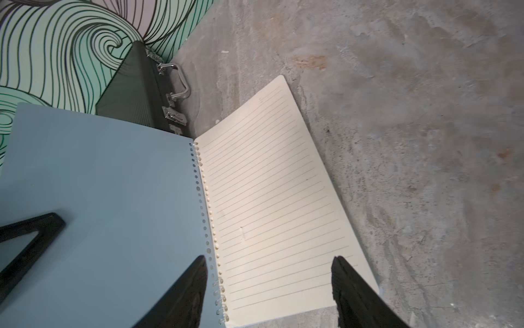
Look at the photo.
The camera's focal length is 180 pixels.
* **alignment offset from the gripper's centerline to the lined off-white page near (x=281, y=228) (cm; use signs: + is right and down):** 1.7, 7.8
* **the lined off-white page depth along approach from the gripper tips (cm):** 10.4
